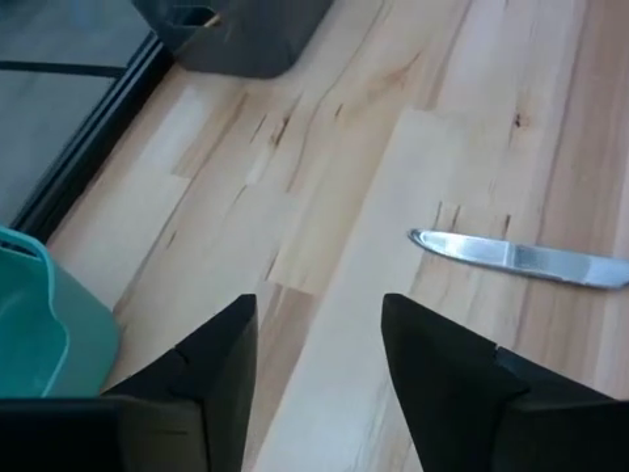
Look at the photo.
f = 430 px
[INFO] z offset the knife at (540,262) from pixel (130,411): 189 millimeters
[INFO] pixel (189,359) depth: 68 millimeters
[INFO] dist pixel (130,411) to the knife at (540,262): 229 millimeters
[INFO] depth reading for pixel (256,257): 265 millimeters
[INFO] closer to camera (pixel (503,298) vs pixel (49,156)): Pixel (503,298)
